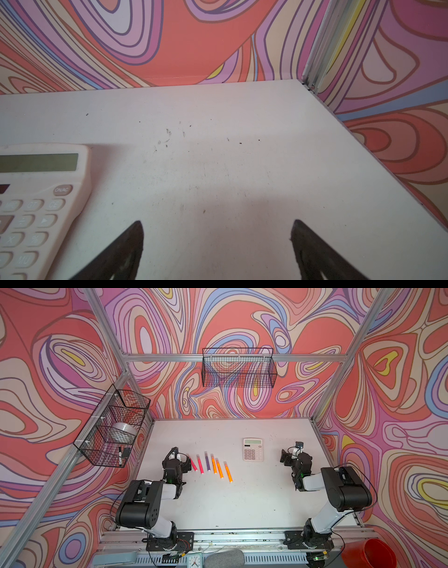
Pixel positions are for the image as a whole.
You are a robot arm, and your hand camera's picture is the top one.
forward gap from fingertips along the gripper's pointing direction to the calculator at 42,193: 0.061 metres
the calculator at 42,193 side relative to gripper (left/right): left
